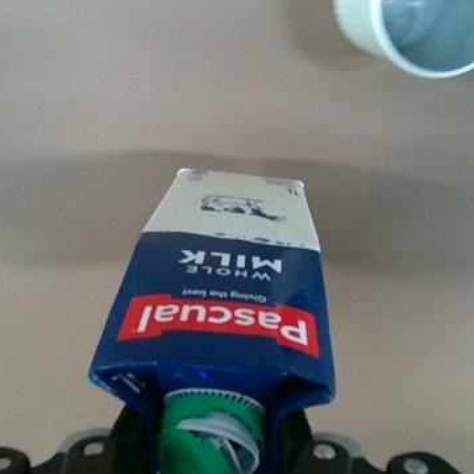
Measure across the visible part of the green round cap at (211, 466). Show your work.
Physical size: about 2.4 cm
Opposite edges: (158, 458), (251, 473)
Apparent size = sqrt((251 - 158)^2 + (473 - 458)^2) = 94 px
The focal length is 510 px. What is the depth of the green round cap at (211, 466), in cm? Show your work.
Distance from the camera = focal length * physical size / apparent size = 510 * 2.4 / 94 = 13.0 cm
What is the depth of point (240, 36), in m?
0.347
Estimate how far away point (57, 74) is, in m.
0.348
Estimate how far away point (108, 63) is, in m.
0.347
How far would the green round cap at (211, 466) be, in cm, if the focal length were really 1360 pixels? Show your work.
Distance from the camera = focal length * physical size / apparent size = 1360 * 2.4 / 94 = 34.7 cm
